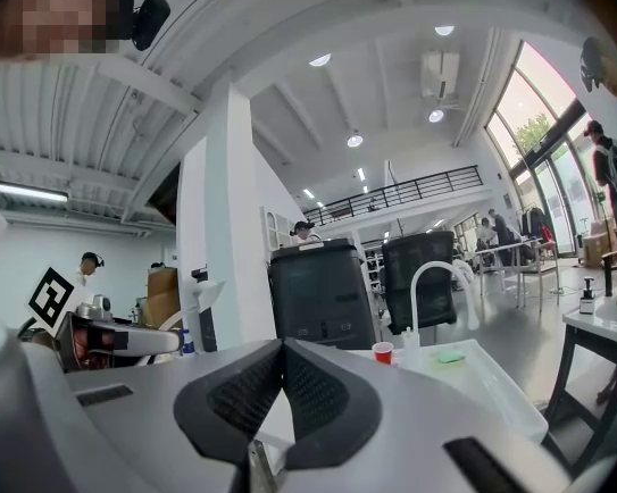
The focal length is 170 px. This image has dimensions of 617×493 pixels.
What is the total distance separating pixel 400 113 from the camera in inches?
167.40

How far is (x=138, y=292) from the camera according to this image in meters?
2.36

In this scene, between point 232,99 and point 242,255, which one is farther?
point 232,99

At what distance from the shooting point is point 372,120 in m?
4.71

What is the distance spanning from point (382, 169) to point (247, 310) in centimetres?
657.2

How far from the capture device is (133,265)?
94.77 inches

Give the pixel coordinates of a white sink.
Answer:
[492, 391]

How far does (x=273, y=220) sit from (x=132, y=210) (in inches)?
100.40

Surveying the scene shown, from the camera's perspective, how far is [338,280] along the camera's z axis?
3.013ft

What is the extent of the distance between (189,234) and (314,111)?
5161mm

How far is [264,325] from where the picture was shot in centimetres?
77.7

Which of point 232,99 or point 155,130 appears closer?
point 232,99

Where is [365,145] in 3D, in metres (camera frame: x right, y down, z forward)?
(2.005, -3.454, 5.438)

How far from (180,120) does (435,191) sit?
644.6 centimetres

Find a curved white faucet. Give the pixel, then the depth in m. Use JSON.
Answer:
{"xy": [414, 300], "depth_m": 0.518}

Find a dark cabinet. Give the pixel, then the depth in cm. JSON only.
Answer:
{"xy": [322, 293], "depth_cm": 90.6}

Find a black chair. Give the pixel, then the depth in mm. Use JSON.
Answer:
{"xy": [433, 250], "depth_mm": 958}

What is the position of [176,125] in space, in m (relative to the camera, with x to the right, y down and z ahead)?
(-1.326, -1.298, 1.281)

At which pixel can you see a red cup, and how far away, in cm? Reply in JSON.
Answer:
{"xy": [383, 352], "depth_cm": 51.6}

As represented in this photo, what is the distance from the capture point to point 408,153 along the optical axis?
5152 millimetres

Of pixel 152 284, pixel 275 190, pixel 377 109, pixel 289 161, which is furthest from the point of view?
pixel 289 161

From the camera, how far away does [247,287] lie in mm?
737
